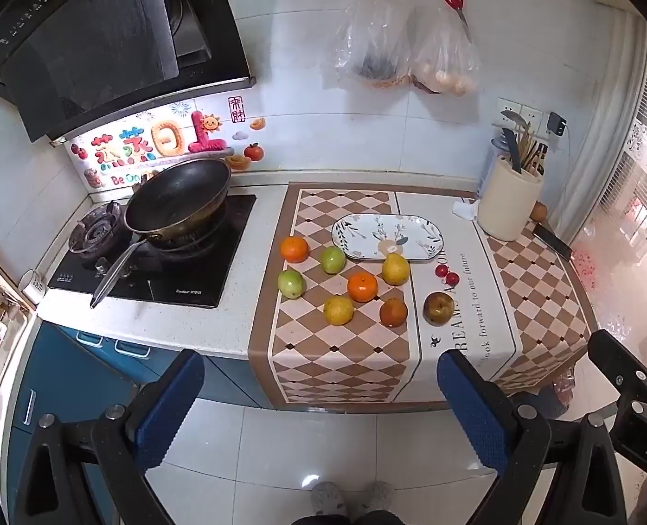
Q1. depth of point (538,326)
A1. about 51.4 centimetres

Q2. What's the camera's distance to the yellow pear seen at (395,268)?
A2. about 57.4 centimetres

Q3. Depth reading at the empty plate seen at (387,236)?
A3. about 70.2 centimetres

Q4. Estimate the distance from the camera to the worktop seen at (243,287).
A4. about 61.9 centimetres

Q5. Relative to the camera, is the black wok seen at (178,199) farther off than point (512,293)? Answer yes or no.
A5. yes

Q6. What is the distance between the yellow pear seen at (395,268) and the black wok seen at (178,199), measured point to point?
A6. about 62.3 centimetres

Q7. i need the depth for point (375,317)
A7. about 56.1 centimetres

